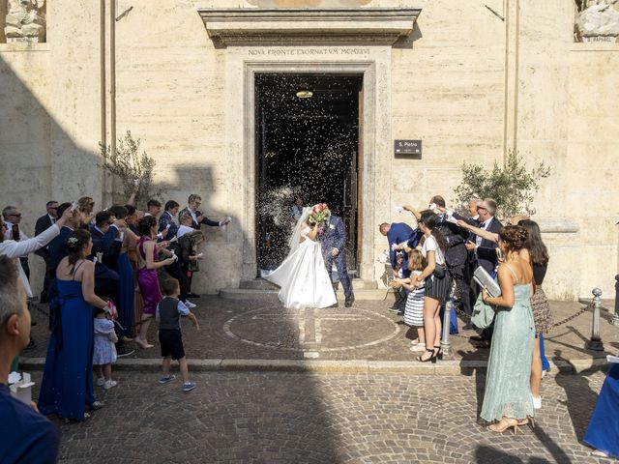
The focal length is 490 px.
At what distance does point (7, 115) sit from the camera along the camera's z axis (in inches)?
412

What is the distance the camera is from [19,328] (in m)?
1.62

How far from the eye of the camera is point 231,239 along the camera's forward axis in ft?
35.1

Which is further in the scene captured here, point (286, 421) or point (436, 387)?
point (436, 387)

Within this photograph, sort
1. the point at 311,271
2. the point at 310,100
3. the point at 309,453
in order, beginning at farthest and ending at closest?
the point at 310,100 > the point at 311,271 > the point at 309,453

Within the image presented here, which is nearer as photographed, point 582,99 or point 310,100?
point 582,99

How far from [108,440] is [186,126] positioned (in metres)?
7.54

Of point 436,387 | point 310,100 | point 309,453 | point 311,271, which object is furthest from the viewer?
point 310,100

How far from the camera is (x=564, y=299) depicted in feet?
32.9

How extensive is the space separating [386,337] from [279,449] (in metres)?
3.51

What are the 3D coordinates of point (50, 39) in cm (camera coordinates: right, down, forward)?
(-538, -402, 1030)

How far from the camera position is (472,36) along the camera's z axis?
34.1 ft

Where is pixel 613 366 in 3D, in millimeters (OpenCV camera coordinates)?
(2622, 1163, 4266)

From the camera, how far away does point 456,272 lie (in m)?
7.94

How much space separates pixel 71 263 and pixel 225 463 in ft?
7.95

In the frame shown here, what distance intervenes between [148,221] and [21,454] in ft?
19.8

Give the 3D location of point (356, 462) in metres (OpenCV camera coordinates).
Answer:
(0.38, 1.88, 4.04)

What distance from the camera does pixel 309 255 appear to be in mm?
9445

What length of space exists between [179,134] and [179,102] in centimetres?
68

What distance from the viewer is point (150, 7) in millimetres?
10508

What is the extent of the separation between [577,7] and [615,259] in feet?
18.5

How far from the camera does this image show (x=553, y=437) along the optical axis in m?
4.47

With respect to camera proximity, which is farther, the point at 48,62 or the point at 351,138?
the point at 351,138
